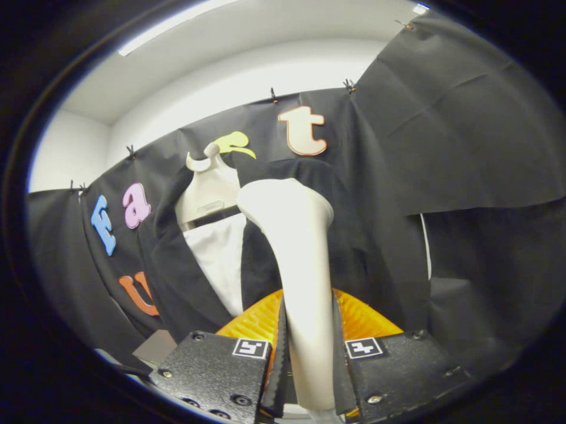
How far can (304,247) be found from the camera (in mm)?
124

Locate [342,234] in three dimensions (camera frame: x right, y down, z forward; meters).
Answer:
(0.080, 0.036, 0.248)

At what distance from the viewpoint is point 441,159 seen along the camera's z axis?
0.39 metres

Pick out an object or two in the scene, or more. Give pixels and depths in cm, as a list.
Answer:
- pale mannequin (209,188): 28.7 cm
- white garment steamer (298,259): 12.1 cm
- dark jacket (176,265): 23.4 cm

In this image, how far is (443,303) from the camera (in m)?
0.49

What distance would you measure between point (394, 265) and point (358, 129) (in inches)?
27.94

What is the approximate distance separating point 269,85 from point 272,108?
19.9 centimetres

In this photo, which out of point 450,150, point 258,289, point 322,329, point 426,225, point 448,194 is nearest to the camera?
point 322,329

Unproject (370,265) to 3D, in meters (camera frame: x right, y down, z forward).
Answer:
(0.124, 0.091, 0.244)

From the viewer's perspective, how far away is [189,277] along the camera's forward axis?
0.23 metres

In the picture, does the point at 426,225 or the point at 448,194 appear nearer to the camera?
the point at 448,194

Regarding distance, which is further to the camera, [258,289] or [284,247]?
[258,289]

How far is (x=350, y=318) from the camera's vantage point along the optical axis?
8.8 centimetres

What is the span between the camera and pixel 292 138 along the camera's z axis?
0.73 metres

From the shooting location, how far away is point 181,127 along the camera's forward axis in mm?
733

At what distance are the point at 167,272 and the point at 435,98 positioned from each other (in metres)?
0.76

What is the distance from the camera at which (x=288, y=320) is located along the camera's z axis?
0.10 meters

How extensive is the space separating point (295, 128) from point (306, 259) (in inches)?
29.88
